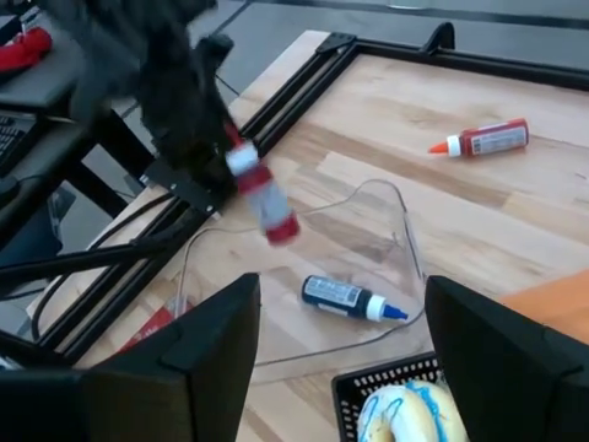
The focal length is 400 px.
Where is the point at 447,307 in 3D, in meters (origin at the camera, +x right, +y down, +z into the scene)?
(0.035, 0.020, 0.090)

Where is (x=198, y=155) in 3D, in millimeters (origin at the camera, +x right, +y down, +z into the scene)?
(-146, -99, 609)

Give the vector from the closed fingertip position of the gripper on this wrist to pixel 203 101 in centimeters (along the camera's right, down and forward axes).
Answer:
(-9.1, -12.0, 22.9)

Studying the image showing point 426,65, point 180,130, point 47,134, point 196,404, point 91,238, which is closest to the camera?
point 196,404

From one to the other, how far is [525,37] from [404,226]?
1988 millimetres

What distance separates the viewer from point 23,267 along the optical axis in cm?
47.8

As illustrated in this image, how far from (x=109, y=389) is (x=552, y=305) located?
42.6 cm

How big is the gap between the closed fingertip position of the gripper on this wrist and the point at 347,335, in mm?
365

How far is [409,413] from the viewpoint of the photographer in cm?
30.9

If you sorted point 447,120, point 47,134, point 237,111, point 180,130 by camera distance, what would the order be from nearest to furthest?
point 180,130 → point 447,120 → point 237,111 → point 47,134

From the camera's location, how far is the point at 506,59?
0.599m

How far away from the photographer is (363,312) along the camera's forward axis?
1.409ft

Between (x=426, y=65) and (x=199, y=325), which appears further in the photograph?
(x=426, y=65)

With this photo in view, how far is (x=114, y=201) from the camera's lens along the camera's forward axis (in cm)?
150.8

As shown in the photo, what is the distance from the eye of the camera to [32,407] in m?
0.036

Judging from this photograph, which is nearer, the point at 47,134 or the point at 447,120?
the point at 447,120

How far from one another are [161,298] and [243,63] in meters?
2.493

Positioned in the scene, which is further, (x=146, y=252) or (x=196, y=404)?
(x=146, y=252)

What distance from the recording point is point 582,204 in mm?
442

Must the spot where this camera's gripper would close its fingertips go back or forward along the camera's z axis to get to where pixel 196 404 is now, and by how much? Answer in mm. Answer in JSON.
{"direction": "back", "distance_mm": 45}

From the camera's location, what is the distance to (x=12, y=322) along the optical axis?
2.142 feet

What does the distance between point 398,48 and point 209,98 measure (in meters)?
0.487

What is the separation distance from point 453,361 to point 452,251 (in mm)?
409

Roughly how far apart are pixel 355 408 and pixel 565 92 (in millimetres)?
507

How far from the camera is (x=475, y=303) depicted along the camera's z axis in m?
0.083

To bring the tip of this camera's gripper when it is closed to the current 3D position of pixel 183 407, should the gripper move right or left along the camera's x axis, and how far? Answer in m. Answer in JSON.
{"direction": "left", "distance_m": 0.030}

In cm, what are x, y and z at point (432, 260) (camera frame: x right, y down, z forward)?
(16.4, 4.7, 46.9)
